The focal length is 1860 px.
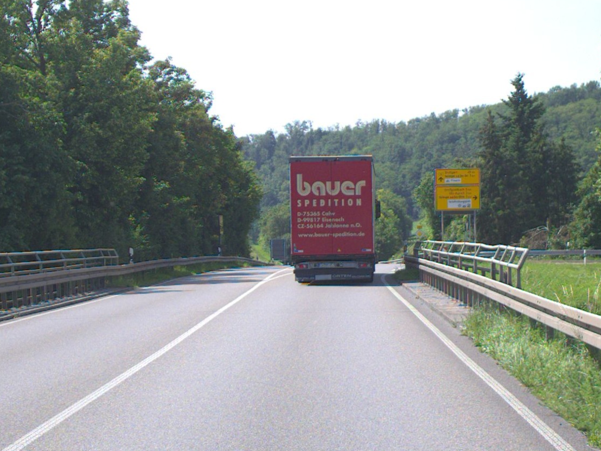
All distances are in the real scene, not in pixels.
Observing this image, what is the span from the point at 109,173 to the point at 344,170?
43.8 ft

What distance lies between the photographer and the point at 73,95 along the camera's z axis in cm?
6219

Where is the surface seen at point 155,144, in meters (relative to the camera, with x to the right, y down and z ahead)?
(-5.28, -2.94, 67.94)

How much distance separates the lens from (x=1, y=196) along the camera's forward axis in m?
59.2

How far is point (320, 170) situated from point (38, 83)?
9.98 m

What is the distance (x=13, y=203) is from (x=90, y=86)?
11303 mm

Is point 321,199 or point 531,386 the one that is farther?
point 321,199

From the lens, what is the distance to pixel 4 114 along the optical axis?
59.4m

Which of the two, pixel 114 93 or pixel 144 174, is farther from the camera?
pixel 144 174

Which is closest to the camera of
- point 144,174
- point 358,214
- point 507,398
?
point 507,398

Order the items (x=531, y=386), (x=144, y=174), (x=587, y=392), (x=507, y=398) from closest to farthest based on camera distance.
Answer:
(x=587, y=392)
(x=507, y=398)
(x=531, y=386)
(x=144, y=174)

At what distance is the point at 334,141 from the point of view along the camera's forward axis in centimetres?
5623

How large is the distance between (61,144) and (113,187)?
8895 millimetres

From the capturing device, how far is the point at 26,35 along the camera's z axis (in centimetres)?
5868

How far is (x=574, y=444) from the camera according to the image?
13.6 meters

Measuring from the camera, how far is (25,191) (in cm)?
5793

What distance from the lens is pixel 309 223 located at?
5607cm

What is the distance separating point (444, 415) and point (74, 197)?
44.8 m

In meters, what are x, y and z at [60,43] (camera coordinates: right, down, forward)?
(-8.84, -6.65, 68.54)

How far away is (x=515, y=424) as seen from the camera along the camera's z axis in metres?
15.1

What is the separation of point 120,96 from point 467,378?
4849 centimetres

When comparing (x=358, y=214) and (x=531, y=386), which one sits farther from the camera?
(x=358, y=214)

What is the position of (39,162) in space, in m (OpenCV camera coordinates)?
(-8.19, -1.98, 58.26)
